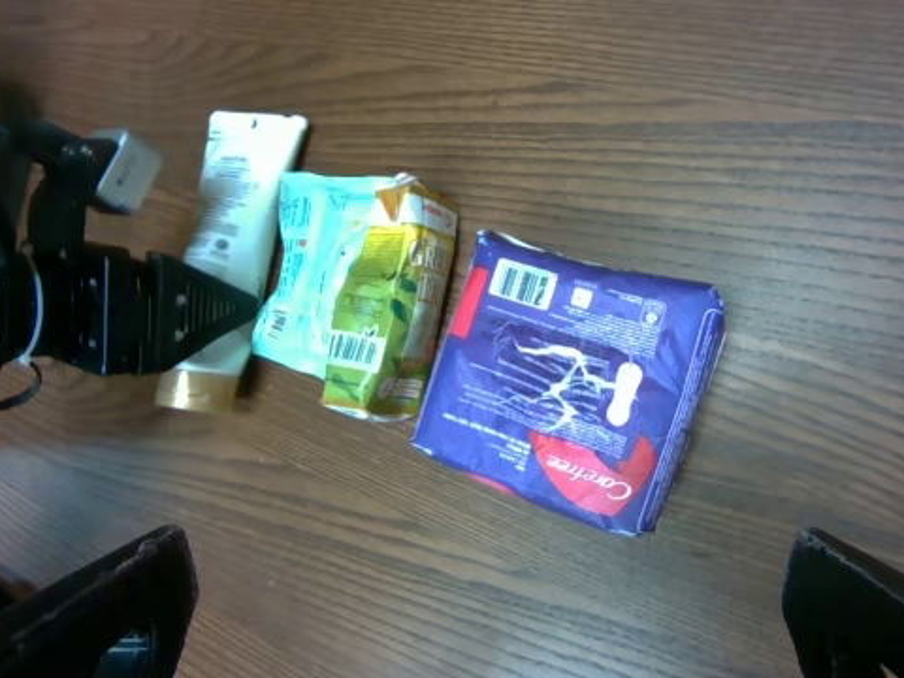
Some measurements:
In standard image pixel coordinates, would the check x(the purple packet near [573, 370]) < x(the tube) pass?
no
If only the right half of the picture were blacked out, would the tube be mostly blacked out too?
no
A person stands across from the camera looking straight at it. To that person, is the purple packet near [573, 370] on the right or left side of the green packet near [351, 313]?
left
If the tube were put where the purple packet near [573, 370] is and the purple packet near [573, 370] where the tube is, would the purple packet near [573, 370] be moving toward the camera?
no
